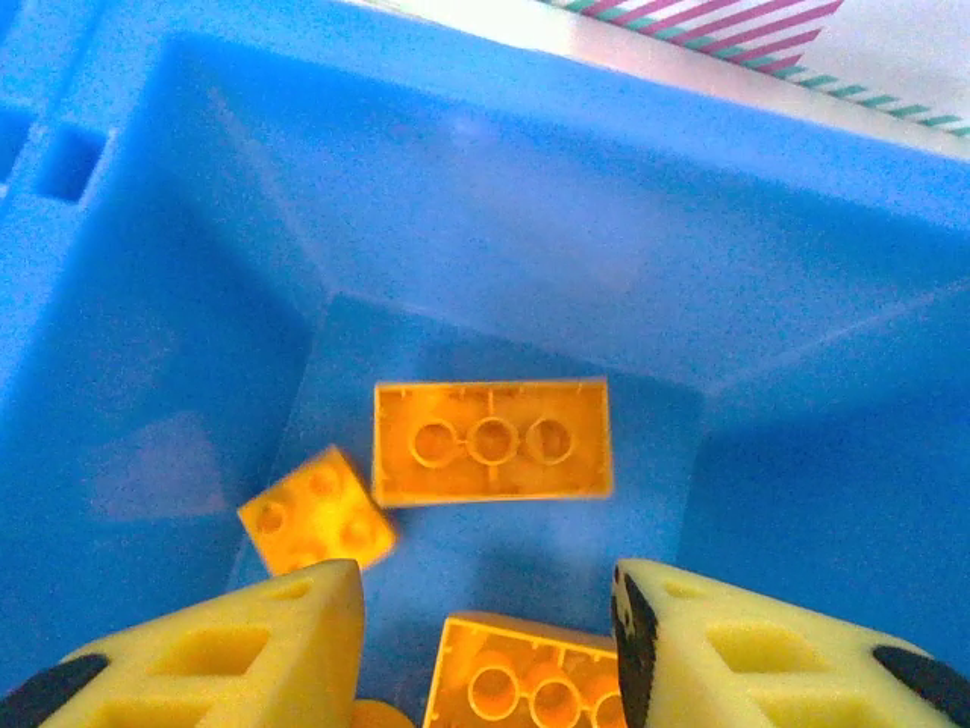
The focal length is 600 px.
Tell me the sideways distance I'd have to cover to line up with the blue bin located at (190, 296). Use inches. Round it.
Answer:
Something like 2 in left.
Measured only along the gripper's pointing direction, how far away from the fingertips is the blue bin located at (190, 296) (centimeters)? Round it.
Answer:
3 cm.
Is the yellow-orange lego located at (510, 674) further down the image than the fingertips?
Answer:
Yep.
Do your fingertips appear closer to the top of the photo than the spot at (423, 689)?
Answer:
Yep.
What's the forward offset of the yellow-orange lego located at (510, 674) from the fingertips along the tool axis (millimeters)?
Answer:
The yellow-orange lego located at (510, 674) is 31 mm ahead.
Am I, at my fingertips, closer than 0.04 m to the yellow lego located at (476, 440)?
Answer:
Nope
